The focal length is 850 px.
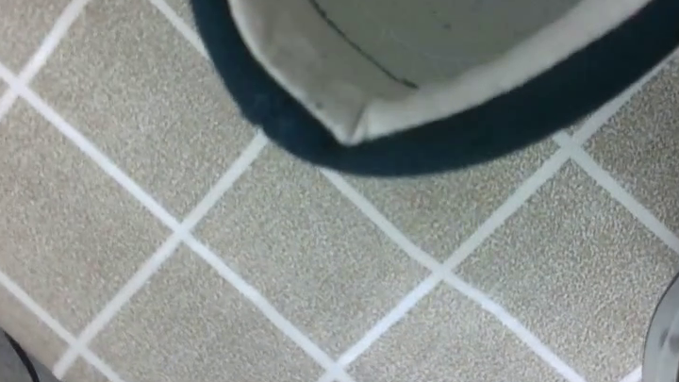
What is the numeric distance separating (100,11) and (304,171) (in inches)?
2.15

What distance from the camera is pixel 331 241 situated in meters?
0.190

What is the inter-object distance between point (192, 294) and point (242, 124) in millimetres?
44

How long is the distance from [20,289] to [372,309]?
0.284ft

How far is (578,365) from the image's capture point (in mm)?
183

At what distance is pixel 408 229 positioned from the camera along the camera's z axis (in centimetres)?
18.4

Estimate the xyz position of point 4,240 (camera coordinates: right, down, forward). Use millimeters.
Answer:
(-79, 12, 211)

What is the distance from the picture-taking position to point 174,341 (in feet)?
0.680

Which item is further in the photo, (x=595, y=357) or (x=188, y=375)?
(x=188, y=375)

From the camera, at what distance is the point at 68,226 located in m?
0.206

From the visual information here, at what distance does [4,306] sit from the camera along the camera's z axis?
21.7 centimetres

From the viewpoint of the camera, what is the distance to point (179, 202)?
196 millimetres

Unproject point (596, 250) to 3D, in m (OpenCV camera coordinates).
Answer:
(0.054, 0.012, 0.174)

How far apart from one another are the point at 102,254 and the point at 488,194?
9.2 centimetres

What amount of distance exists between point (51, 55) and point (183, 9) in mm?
33

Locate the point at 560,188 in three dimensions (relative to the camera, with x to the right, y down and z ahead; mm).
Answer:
(46, -1, 173)

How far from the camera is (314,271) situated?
193mm

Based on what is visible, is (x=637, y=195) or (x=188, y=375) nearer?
(x=637, y=195)

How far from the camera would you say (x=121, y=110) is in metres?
0.193

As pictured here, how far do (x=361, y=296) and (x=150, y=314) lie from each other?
0.171 ft

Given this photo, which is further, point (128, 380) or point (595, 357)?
point (128, 380)
